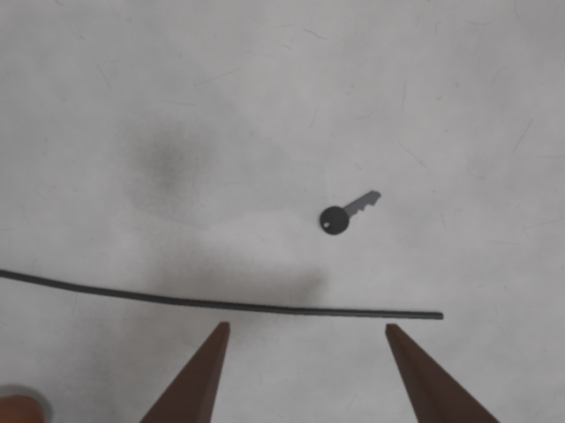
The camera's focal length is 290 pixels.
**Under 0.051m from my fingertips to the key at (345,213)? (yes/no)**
No.

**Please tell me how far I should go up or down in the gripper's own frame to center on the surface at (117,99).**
0.105m up.

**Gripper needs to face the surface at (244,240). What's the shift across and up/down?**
0.039m left / 0.013m up.

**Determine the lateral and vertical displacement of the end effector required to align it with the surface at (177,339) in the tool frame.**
0.095m left / 0.070m down.

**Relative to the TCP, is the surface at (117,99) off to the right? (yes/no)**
No.

